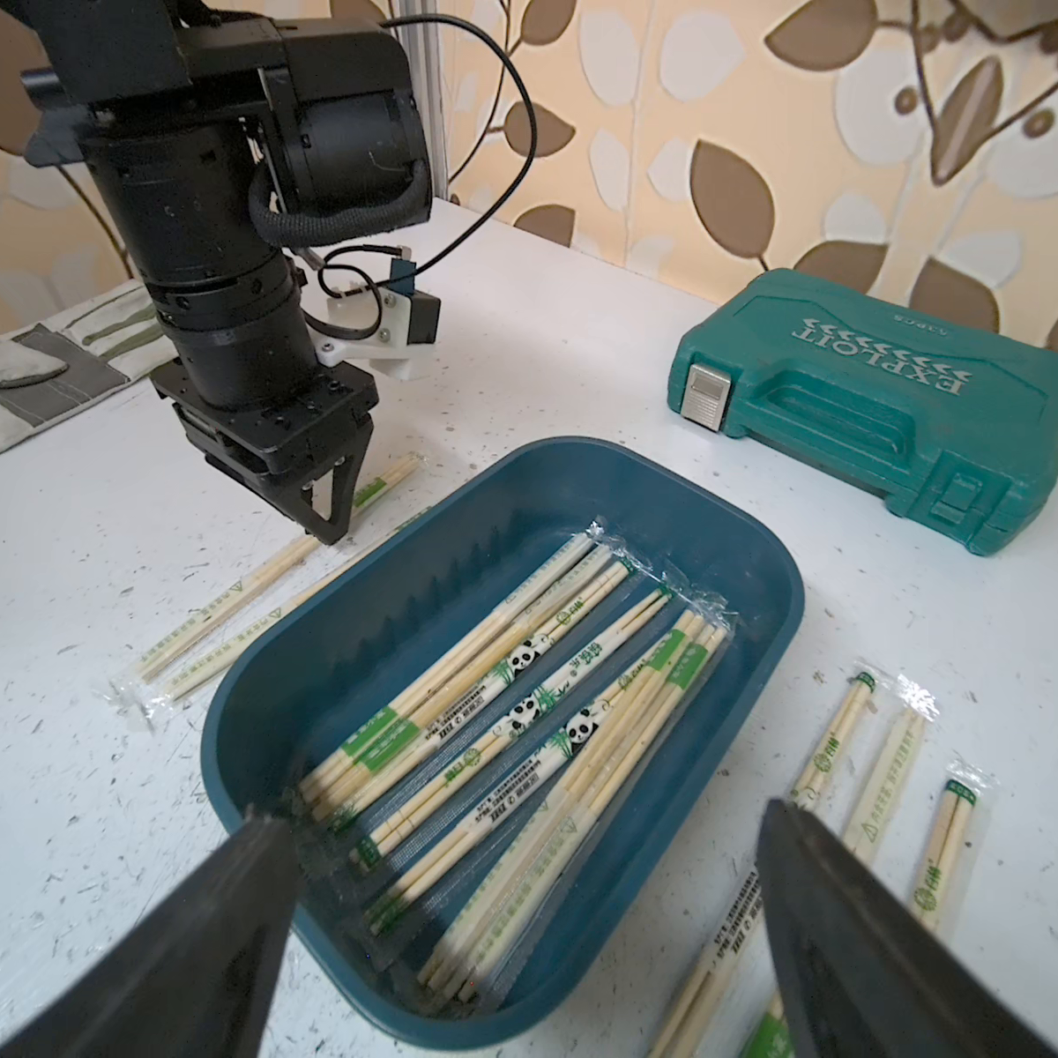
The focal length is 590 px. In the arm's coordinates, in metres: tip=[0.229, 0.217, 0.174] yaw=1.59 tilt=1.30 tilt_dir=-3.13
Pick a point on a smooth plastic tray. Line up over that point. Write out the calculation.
Smooth plastic tray: at (336, 659)
Spot straight below the gripper: (512, 1012)
Gap right in the picture ≈ -0.085 m
Gap up in the picture ≈ 0.129 m
Picture right, in the arm's axes = (cos(yaw), sin(yaw)) = (cos(1.59), sin(1.59)) = (-0.019, 1.000)
Picture up, in the arm's axes = (-sin(yaw), cos(yaw)) = (-1.000, -0.019)
Move = gap right × picture right + gap up × picture up = -0.085 × (-0.019, 1.000) + 0.129 × (-1.000, -0.019) = (-0.127, -0.087) m
Target = tip + move = (0.229, 0.217) + (-0.127, -0.087) = (0.102, 0.130) m
Distance to move = √((-0.127)² + (-0.087)²) = 0.154 m
Lined up already (within 0.02 m)? 0.154 ≥ 0.02, so no
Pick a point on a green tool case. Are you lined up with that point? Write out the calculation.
Green tool case: at (929, 409)
Spot straight below the gripper: (512, 1012)
Gap right in the picture ≈ 0.273 m
Gap up in the picture ≈ 0.301 m
Picture right, in the arm's axes = (cos(yaw), sin(yaw)) = (cos(1.59), sin(1.59)) = (-0.019, 1.000)
Picture up, in the arm's axes = (-sin(yaw), cos(yaw)) = (-1.000, -0.019)
Move = gap right × picture right + gap up × picture up = 0.273 × (-0.019, 1.000) + 0.301 × (-1.000, -0.019) = (-0.306, 0.267) m
Target = tip + move = (0.229, 0.217) + (-0.306, 0.267) = (-0.077, 0.484) m
Distance to move = √((-0.306)² + 0.267²) = 0.406 m
Lined up (within 0.02 m)? 0.406 ≥ 0.02, so no
